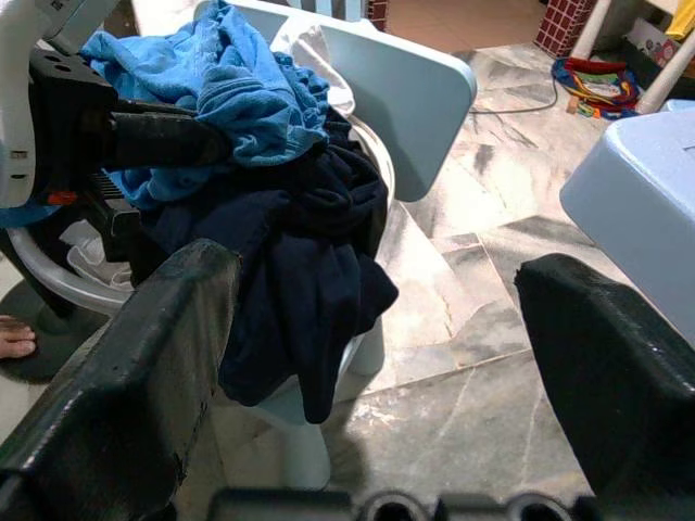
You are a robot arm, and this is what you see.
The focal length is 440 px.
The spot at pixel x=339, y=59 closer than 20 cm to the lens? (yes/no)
no
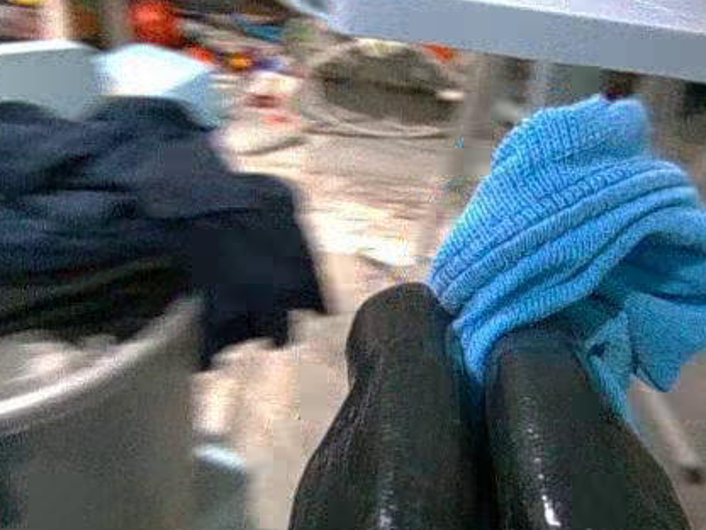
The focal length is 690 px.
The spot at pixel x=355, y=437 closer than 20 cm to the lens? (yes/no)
yes
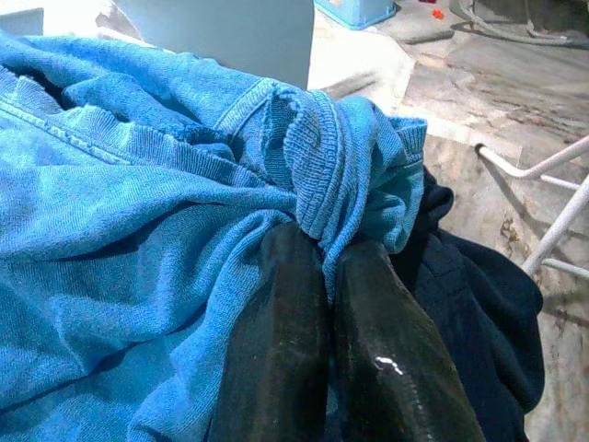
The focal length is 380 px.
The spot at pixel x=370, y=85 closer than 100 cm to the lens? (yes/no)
no
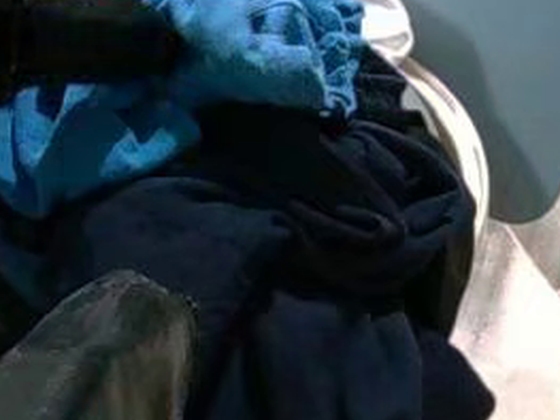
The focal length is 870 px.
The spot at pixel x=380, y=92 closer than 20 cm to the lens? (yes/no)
no
